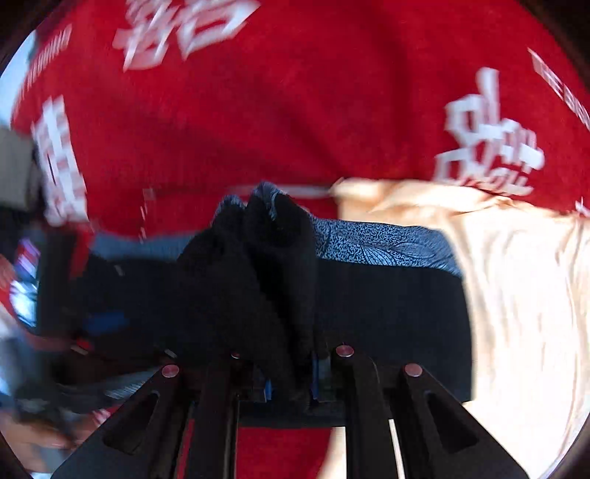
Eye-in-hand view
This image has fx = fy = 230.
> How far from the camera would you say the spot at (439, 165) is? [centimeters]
21.6 cm
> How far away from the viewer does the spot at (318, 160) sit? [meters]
0.249 m
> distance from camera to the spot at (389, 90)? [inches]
6.6 in
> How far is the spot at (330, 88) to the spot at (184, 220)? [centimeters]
25.2 cm
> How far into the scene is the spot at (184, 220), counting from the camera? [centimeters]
29.7 cm
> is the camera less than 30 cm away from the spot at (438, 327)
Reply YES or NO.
YES
